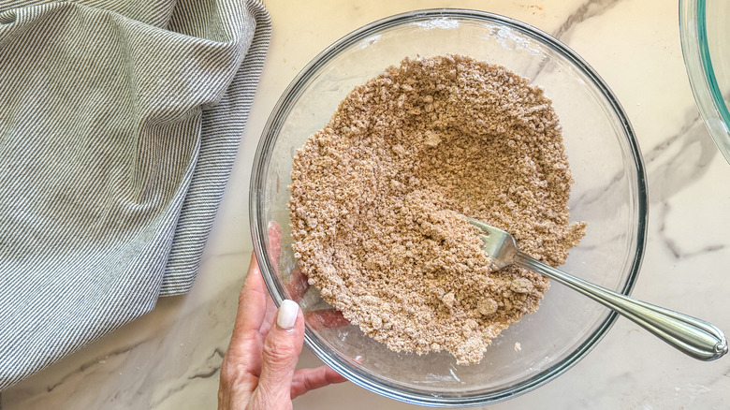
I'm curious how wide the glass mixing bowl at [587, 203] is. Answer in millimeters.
251
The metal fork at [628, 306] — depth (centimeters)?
36.2
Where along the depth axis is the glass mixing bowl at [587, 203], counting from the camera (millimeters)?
428
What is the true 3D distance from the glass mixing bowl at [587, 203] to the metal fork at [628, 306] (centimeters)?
8.7
